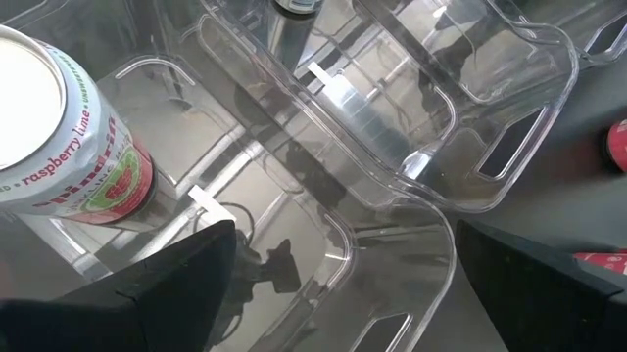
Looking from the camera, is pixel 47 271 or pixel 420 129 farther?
pixel 420 129

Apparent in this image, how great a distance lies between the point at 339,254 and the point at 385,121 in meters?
0.126

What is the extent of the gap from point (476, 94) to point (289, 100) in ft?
0.748

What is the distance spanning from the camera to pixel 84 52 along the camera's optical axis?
201 mm

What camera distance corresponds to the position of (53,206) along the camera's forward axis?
130mm

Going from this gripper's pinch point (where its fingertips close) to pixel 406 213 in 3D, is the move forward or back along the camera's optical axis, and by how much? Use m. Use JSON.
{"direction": "forward", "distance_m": 0.083}

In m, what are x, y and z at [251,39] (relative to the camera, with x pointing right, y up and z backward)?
(-0.036, 0.078, -0.175)

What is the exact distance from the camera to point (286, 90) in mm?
176

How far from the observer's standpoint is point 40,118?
0.107 metres

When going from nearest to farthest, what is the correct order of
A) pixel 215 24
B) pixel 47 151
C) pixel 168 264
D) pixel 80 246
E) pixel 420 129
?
1. pixel 168 264
2. pixel 47 151
3. pixel 215 24
4. pixel 80 246
5. pixel 420 129

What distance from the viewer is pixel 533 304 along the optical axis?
7.2 centimetres

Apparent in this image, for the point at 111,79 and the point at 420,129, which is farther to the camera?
the point at 420,129

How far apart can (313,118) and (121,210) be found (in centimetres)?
12.4

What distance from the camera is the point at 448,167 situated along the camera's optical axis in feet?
0.977

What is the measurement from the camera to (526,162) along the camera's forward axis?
187mm

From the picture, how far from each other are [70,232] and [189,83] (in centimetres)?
13.1

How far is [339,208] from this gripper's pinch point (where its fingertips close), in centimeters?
15.0

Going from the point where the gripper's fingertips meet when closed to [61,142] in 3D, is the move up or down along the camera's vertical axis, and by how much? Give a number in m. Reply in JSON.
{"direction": "up", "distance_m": 0.032}

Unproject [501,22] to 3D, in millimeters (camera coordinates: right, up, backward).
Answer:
(143, 121, -242)

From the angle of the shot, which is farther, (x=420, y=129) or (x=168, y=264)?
(x=420, y=129)

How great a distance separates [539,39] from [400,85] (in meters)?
0.110

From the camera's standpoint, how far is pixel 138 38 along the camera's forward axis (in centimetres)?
22.3

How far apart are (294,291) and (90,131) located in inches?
6.78

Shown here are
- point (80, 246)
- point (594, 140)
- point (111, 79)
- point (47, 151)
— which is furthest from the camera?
point (594, 140)

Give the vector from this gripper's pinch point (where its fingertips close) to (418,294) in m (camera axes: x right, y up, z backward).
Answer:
(0.044, -0.042, -0.058)

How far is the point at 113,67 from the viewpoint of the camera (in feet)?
0.744

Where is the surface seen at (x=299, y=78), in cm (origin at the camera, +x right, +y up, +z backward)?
(-1.4, 8.6, -27.0)
